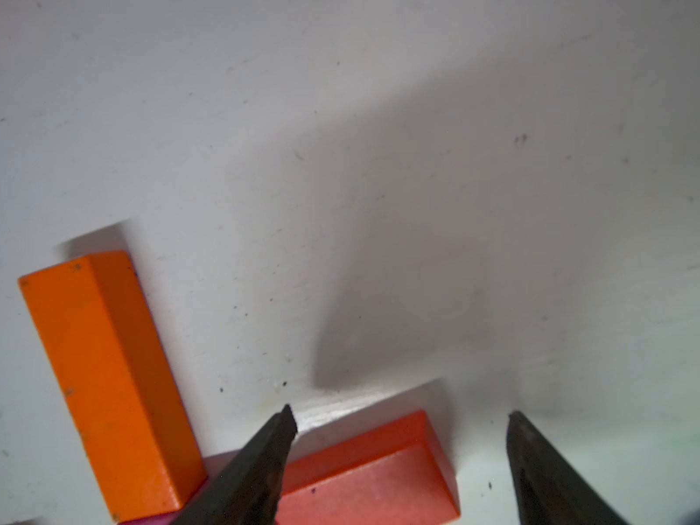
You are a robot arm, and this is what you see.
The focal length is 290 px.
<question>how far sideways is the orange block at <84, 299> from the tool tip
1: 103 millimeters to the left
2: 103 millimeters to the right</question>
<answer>1</answer>
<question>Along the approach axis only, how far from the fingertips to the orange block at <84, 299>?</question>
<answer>18 millimeters</answer>
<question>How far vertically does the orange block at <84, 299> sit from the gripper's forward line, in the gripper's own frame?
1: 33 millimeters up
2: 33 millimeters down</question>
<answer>1</answer>
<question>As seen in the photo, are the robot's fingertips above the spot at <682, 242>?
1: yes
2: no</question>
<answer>2</answer>
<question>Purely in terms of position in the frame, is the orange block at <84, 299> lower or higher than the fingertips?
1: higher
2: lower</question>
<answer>1</answer>
